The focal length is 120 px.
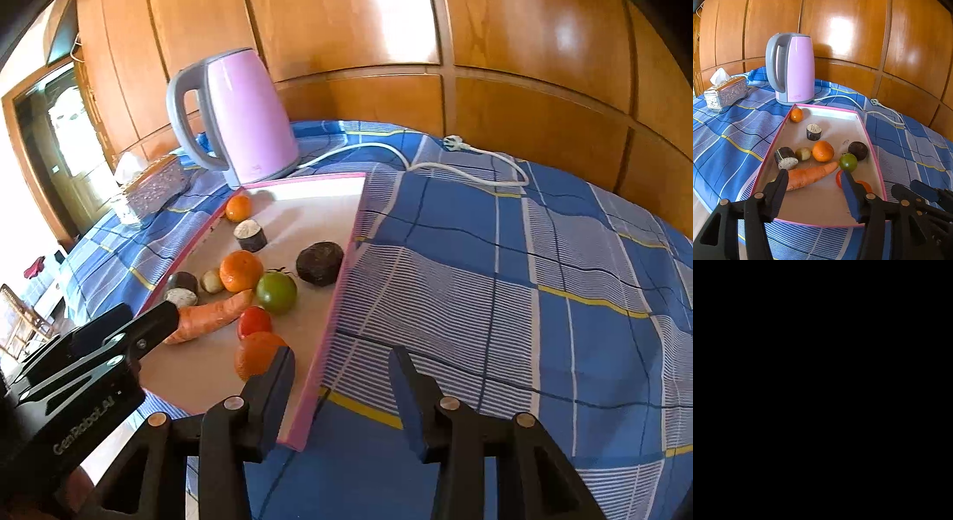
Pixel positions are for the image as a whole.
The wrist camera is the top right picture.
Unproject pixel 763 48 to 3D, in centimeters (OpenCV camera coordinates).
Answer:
(-31.6, -46.3, 50.8)

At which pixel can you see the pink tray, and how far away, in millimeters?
(858, 133), 310 millimeters

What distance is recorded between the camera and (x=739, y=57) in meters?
0.549

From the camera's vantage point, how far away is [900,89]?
1.557ft

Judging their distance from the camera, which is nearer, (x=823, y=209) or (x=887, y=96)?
(x=823, y=209)

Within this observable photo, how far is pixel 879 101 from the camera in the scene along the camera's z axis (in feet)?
1.768

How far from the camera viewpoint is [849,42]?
0.425 metres

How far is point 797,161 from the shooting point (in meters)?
0.192

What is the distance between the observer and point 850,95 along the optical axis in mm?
527

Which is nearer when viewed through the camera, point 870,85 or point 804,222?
point 804,222

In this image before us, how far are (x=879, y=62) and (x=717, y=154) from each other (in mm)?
641

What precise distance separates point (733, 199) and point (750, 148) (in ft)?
0.359

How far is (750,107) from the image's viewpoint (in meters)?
0.374

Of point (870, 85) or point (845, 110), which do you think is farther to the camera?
point (870, 85)

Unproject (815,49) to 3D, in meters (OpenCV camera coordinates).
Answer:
(-0.025, -0.370, 0.478)

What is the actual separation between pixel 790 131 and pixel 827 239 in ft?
0.761

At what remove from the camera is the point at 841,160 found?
0.655ft

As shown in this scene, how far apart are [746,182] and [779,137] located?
11.2 centimetres
